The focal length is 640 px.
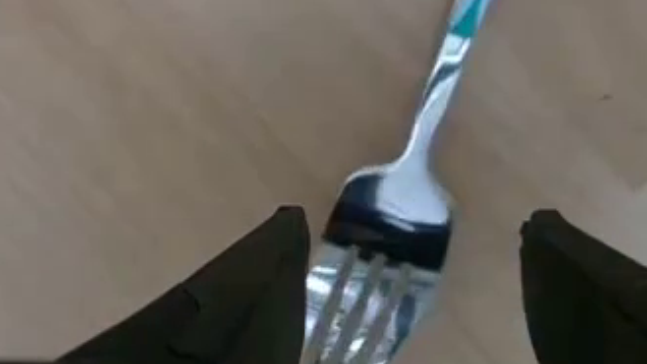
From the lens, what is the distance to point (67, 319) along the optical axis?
5.46 inches

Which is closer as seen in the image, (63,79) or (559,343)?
(559,343)

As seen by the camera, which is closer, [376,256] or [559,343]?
[559,343]

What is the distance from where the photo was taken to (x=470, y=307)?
136 mm

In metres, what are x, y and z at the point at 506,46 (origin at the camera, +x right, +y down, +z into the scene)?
(0.037, -0.027, 0.124)

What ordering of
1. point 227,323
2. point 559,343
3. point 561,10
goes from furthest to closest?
point 561,10
point 559,343
point 227,323

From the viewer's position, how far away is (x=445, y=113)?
12.7 centimetres

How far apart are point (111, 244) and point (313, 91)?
0.053 metres

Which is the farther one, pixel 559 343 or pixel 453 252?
pixel 453 252

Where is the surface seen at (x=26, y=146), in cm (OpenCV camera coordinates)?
(-6.0, -0.7, 13.1)

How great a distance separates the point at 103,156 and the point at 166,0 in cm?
3.4

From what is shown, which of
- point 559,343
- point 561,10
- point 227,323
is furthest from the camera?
point 561,10

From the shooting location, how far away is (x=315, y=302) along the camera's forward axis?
0.423ft

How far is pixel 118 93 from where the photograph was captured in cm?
12.8

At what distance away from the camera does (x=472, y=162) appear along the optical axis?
129 mm

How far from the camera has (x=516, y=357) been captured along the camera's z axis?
0.138 meters

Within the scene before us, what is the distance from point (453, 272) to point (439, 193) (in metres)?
0.019

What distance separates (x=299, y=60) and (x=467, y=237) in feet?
0.165

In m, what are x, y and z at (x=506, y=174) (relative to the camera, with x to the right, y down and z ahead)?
(0.038, -0.002, 0.129)

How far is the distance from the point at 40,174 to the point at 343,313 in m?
0.068

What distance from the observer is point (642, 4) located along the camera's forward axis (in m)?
0.121

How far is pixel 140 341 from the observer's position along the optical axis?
0.062 m
